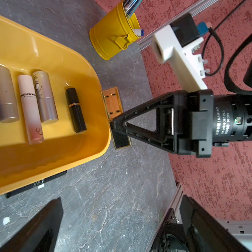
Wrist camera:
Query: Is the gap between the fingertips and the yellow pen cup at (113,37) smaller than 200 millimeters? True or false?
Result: false
